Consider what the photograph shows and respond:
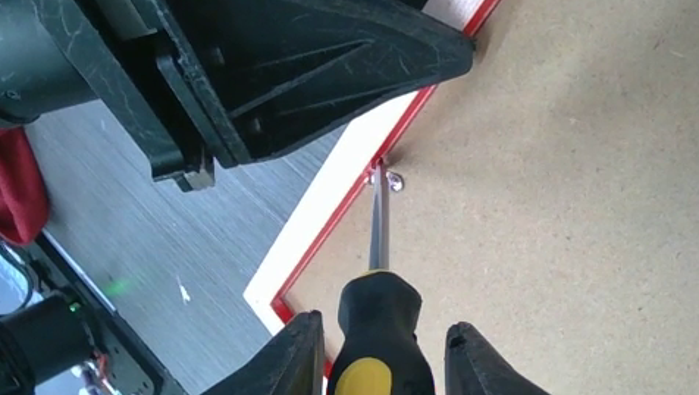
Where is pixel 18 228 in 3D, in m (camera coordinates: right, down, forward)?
(-0.262, 0.026, 0.523)

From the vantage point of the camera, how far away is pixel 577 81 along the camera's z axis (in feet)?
0.625

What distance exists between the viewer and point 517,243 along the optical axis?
0.735 ft

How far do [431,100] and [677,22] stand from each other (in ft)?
0.286

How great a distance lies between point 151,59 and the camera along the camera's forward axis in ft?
0.569

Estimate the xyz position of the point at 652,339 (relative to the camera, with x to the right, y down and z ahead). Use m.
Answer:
(0.100, 0.047, 0.199)

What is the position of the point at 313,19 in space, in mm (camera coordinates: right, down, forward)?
(-9, -48, 179)

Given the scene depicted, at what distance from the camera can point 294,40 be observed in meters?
0.184

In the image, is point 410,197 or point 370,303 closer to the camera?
point 370,303

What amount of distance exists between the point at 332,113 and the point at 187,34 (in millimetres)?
57

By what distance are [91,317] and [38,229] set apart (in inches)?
3.26

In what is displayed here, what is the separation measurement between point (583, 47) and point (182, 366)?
39.0 centimetres

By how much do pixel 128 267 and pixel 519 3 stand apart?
374 mm

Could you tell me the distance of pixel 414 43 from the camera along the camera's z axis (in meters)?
0.192

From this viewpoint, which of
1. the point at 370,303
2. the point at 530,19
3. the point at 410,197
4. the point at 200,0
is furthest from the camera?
the point at 410,197

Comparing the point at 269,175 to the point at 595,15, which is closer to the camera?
the point at 595,15

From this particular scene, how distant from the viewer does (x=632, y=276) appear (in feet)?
0.646

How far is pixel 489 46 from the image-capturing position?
8.17 inches

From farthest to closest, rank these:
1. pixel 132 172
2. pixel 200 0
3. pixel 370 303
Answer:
pixel 132 172
pixel 200 0
pixel 370 303

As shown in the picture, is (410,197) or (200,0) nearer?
(200,0)

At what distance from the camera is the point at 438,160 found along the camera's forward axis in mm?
238

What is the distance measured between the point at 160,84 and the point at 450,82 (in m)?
0.097

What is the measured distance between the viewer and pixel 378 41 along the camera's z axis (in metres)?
0.189
